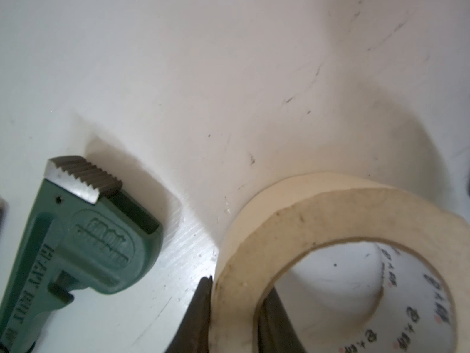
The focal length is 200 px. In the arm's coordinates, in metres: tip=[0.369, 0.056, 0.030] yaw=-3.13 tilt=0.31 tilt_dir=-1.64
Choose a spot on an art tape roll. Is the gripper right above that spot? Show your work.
Art tape roll: pixel (439, 309)
Where the gripper would land: (236, 287)
Error right in the image ≈ 0.087 m
Error up in the image ≈ -0.002 m
Image right, in the arm's axes = (cos(yaw), sin(yaw)) = (cos(-3.13), sin(-3.13)) = (-1.000, -0.012)
Image up, in the arm's axes = (-sin(yaw), cos(yaw)) = (0.012, -1.000)
Move = error right × image right + error up × image up = 0.087 × (-1.000, -0.012) + (-0.002) × (0.012, -1.000) = (-0.087, 0.001) m
Target = tip + move = (0.369, 0.056) + (-0.087, 0.001) = (0.282, 0.057) m
Length of the move = √((-0.087)² + 0.001²) = 0.087 m
Lined up (within 0.02 m)? 0.087 ≥ 0.02, so no
